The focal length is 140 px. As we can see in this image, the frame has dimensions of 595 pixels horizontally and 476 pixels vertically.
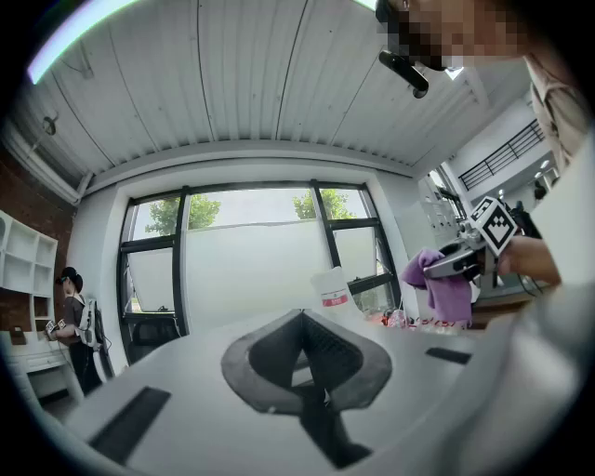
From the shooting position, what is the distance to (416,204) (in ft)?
4.340

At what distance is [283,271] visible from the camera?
1469 mm

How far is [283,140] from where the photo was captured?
4.864ft

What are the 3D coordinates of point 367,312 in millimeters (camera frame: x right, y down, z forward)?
(894, 966, 1566)

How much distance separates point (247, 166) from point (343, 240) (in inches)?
57.27

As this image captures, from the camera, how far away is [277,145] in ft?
4.714

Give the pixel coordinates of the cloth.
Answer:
[439, 285]

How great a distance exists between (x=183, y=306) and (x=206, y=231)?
826 millimetres

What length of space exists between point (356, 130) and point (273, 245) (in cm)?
180.3

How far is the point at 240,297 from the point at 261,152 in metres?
1.576

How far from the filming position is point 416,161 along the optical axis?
6.673ft

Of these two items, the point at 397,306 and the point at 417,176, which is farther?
the point at 417,176

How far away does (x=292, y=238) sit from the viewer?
1.613m

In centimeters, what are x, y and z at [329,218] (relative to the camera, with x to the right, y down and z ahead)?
(42.5, -27.0, 185.2)

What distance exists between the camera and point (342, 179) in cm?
196.4

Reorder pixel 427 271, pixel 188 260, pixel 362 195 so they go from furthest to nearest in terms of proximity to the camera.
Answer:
pixel 362 195, pixel 188 260, pixel 427 271

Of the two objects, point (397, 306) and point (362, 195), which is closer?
point (397, 306)

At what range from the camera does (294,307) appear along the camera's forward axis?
54.04 inches
